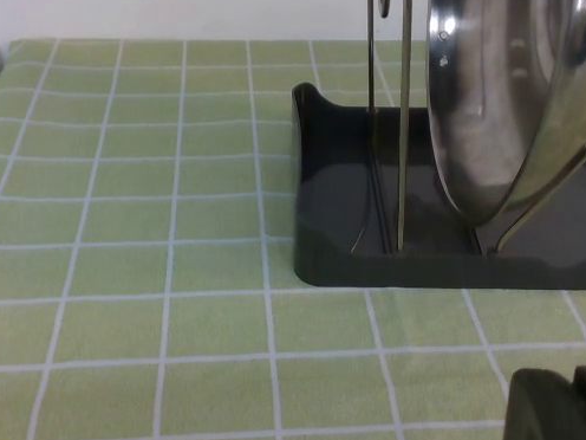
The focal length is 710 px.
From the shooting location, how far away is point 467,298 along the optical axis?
386 millimetres

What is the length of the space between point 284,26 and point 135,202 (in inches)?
11.13

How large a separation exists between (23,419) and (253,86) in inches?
13.68

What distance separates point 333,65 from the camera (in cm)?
62.4

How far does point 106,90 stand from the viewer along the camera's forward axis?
1.910ft

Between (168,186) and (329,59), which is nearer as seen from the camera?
(168,186)

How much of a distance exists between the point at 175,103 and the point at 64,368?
0.276 m

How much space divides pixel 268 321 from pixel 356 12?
38.1cm

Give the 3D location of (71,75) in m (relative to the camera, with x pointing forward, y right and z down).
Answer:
(0.603, -0.185, -0.121)

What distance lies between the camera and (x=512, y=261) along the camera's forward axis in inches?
15.20

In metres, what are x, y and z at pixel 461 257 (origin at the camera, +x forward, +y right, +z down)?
(0.384, 0.090, 0.020)

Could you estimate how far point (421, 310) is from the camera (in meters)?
0.378

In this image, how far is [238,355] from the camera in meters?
0.351

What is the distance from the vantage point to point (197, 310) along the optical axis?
376mm

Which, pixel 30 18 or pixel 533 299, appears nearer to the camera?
pixel 533 299

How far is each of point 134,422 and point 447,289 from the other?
18.1 centimetres

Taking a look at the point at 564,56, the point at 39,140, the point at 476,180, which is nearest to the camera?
the point at 564,56

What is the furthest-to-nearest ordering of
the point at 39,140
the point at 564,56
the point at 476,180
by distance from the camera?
the point at 39,140
the point at 476,180
the point at 564,56

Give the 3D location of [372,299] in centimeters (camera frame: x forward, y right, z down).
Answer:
(38.4, 4.3, 4.3)

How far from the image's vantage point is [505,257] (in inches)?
15.12

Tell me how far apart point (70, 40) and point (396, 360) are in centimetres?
46.2

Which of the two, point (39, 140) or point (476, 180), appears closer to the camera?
point (476, 180)

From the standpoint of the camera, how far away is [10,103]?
1.838ft
